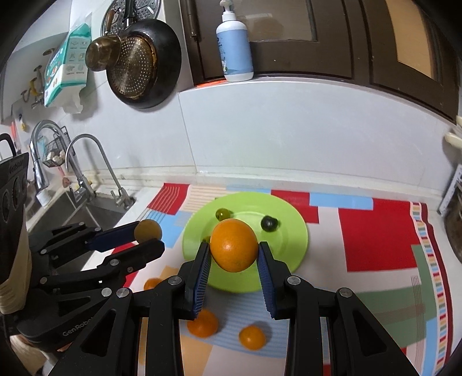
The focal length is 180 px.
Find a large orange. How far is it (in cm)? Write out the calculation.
Position in the image: (233, 239)
Edges: (212, 255), (255, 234)
Apparent size = sqrt((255 - 212)**2 + (255 - 234)**2) = 48 px
Real size ~ 3.0 cm
Depth = focal length * real size / apparent size = 180 * 3.0 / 48 = 11.2 cm
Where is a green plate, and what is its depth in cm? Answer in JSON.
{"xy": [288, 242], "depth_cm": 27.7}
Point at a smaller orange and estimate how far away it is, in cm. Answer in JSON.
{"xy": [204, 325], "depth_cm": 17.1}
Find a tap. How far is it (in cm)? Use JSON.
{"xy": [124, 200], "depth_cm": 44.5}
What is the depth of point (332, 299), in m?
0.06
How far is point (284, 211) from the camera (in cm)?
32.6
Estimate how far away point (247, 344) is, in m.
0.16
